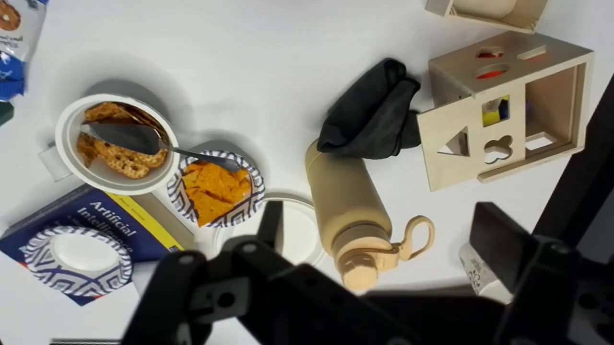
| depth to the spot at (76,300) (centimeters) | 62.0 |
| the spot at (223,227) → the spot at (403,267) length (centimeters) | 40.6 |
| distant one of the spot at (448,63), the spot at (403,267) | spot at (403,267) |
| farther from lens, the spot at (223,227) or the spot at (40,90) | spot at (223,227) |
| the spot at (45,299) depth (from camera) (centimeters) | 71.5 |
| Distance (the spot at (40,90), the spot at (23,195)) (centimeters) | 19.8 |
